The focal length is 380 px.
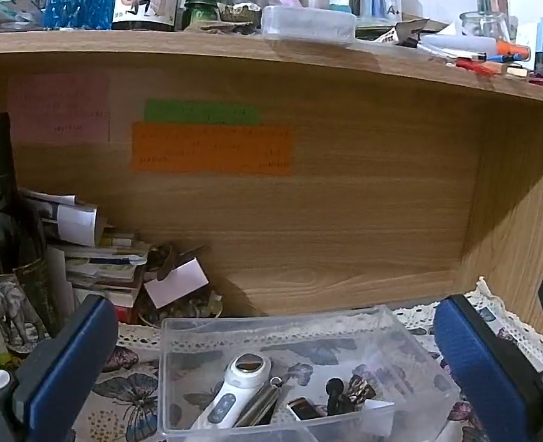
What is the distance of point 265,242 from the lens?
0.524m

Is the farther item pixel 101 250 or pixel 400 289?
pixel 400 289

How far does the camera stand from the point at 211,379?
0.396 metres

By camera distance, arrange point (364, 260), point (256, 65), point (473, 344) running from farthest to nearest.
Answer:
1. point (364, 260)
2. point (256, 65)
3. point (473, 344)

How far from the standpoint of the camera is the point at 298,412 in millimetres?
344

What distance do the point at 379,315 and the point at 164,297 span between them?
252 mm

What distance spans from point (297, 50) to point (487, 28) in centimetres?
30.2

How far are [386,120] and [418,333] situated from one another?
30.2 cm

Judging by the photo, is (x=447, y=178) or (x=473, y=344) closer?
(x=473, y=344)

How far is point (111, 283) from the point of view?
0.380 m

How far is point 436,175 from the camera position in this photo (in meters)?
0.546

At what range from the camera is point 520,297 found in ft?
1.509

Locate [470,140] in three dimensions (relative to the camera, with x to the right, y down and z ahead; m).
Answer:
(0.315, -0.122, 0.538)

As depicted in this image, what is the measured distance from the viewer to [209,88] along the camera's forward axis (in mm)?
440

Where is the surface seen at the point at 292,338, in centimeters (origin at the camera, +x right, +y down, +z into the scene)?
(2.7, 15.1, 47.8)

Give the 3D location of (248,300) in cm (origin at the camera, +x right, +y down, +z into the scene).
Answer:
(-3.3, 11.5, 54.6)

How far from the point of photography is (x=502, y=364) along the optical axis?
7.2 cm

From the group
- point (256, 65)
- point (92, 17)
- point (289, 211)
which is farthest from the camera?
point (289, 211)

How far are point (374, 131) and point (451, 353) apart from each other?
0.447 m

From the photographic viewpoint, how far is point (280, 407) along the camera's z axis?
36.5 cm

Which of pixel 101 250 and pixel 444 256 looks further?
pixel 444 256

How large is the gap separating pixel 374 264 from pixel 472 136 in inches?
10.11

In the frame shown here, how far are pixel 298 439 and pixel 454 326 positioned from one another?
0.224m
